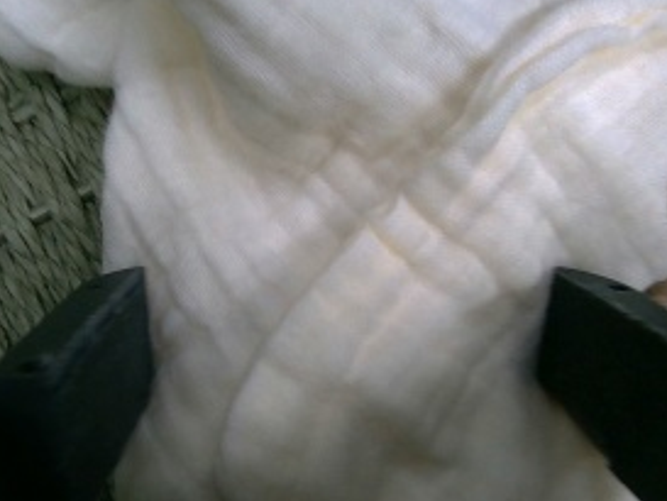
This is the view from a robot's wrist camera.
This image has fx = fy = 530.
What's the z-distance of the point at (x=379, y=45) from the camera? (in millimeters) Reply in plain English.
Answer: The z-distance from the camera to the point at (x=379, y=45) is 93 millimeters.
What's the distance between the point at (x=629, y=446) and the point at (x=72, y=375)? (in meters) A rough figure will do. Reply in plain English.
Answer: Measured point to point, the point at (x=629, y=446) and the point at (x=72, y=375) are 0.08 meters apart.
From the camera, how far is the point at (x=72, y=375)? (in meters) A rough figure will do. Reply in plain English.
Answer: The distance from the camera to the point at (x=72, y=375) is 0.07 meters.
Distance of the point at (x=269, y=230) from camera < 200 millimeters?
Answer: yes
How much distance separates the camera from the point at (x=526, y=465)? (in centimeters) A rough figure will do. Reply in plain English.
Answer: The point at (x=526, y=465) appears at a camera distance of 9 centimeters.
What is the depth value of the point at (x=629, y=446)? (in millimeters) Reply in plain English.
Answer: The camera sees the point at (x=629, y=446) at a depth of 77 millimeters.
